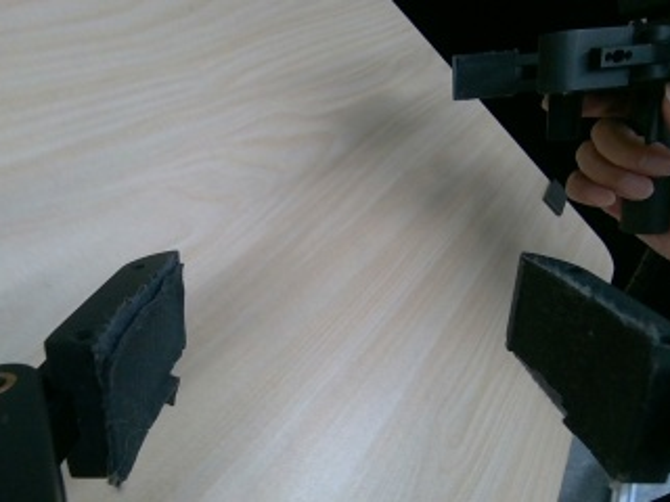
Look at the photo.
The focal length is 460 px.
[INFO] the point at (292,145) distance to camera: 10in
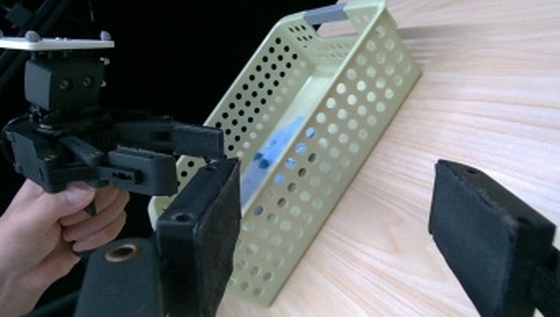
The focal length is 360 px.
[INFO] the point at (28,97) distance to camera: 10in
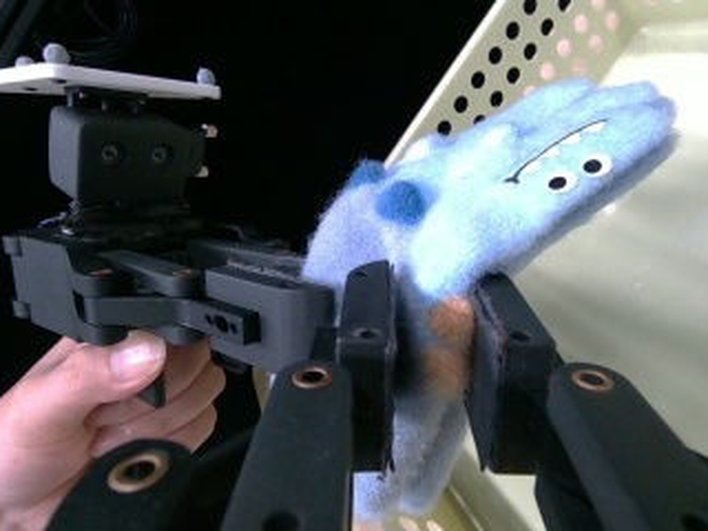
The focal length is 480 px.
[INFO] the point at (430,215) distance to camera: 4in
